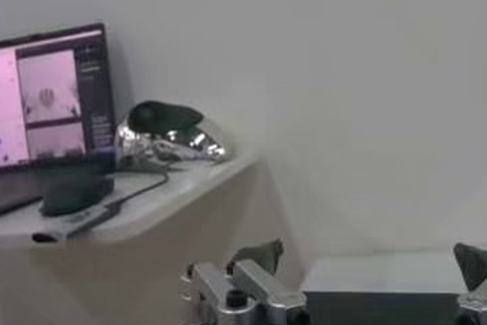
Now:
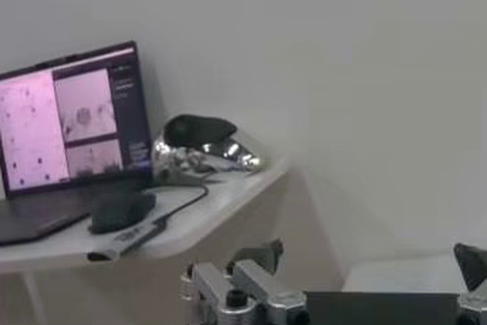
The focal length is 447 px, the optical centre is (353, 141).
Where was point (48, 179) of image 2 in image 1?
[6, 160]
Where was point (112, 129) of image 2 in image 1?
[76, 112]
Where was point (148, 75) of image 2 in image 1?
[116, 58]
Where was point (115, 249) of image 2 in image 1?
[62, 231]
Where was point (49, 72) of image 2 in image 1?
[12, 50]
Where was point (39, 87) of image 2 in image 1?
[1, 65]
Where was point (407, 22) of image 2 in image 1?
[379, 19]
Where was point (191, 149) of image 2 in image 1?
[156, 136]
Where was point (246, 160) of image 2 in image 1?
[212, 150]
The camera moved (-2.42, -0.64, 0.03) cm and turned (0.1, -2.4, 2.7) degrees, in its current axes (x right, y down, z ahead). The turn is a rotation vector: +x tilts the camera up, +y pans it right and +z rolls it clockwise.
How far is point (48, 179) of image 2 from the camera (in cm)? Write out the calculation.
In image 1: (6, 160)
Lens distortion: too large to triangulate
Depth by eye ≈ 86.8 cm
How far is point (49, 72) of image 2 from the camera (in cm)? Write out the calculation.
In image 1: (12, 50)
Lens distortion: too large to triangulate
Depth by eye ≈ 85.5 cm
